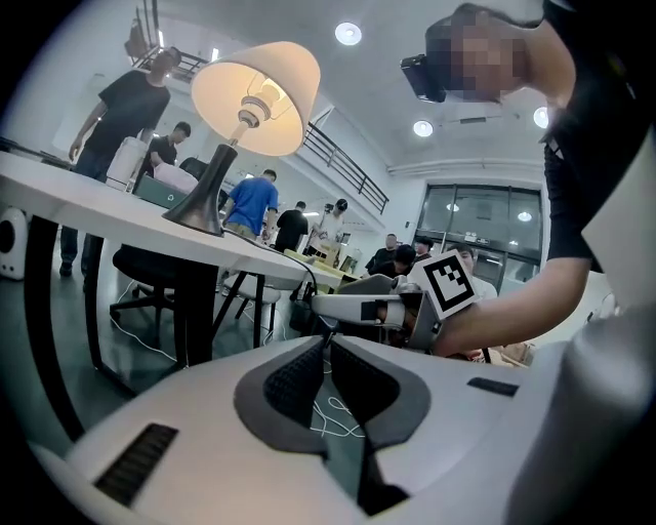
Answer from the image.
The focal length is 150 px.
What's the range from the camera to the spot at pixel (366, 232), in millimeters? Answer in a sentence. The estimated depth of the spot at pixel (366, 232) from the camera is 5342 millimeters.
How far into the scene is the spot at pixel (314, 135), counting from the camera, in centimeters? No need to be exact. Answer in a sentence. From the lens, the spot at pixel (314, 135) is about 312 centimeters away.
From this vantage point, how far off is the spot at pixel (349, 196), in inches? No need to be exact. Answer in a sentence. The estimated depth of the spot at pixel (349, 196) from the camera is 153 inches.
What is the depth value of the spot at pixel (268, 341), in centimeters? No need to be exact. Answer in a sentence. The depth of the spot at pixel (268, 341) is 110 centimeters.
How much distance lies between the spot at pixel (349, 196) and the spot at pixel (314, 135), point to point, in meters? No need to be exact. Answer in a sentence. The estimated distance from the spot at pixel (314, 135) to the spot at pixel (349, 196) is 1.76 meters.
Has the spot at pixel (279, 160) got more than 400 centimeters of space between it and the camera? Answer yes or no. no
